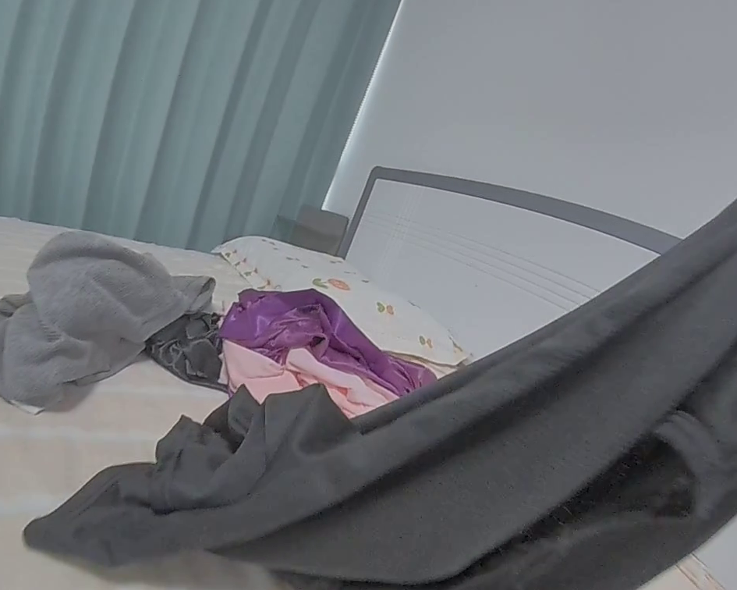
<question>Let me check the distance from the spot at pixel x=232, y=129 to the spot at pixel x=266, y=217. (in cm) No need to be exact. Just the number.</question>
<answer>39</answer>
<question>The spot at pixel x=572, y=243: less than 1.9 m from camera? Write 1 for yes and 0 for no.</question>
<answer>1</answer>
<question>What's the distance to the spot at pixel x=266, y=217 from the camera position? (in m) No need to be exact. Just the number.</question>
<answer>1.71</answer>
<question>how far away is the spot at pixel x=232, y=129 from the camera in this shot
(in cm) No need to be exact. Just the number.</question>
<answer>148</answer>
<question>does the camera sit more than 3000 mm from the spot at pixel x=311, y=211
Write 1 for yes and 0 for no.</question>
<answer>0</answer>
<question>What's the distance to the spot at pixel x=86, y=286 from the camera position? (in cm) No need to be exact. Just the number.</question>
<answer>32</answer>
